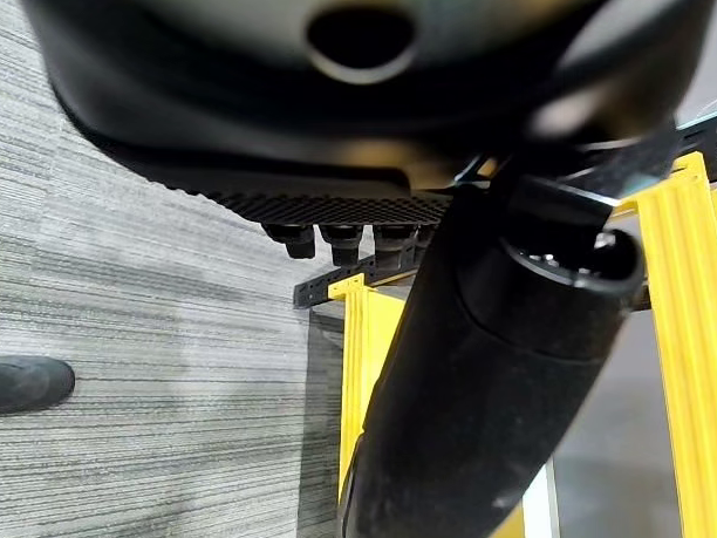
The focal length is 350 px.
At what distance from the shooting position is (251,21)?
0.043m

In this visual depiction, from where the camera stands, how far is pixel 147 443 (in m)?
0.514

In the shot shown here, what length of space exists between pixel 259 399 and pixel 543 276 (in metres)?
0.640

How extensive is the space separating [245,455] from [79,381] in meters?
0.266

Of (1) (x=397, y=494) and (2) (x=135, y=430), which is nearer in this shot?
(1) (x=397, y=494)

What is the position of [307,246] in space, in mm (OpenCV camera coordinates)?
(-19, -8, 135)

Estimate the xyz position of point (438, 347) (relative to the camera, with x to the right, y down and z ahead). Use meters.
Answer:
(0.014, 0.014, 0.062)

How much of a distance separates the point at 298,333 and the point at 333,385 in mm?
134

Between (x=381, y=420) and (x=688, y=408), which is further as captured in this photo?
(x=688, y=408)

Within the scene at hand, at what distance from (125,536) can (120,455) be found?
0.364 ft

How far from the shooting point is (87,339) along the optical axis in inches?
19.40

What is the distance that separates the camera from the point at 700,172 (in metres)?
0.263

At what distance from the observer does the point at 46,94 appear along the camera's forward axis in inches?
20.25

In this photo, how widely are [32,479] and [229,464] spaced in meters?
0.242

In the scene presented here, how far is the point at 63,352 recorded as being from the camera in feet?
1.563

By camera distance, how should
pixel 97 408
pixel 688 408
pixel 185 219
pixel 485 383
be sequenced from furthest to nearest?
pixel 185 219 → pixel 97 408 → pixel 688 408 → pixel 485 383

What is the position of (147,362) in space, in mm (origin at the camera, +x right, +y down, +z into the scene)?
(-307, 137, 528)

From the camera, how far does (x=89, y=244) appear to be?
512mm

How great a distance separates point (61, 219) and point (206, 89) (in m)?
0.590

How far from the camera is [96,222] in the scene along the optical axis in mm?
521

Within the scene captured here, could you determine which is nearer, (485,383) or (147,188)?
(485,383)

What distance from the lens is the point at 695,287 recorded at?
0.854 ft

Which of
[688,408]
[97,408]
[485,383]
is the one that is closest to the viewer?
[485,383]
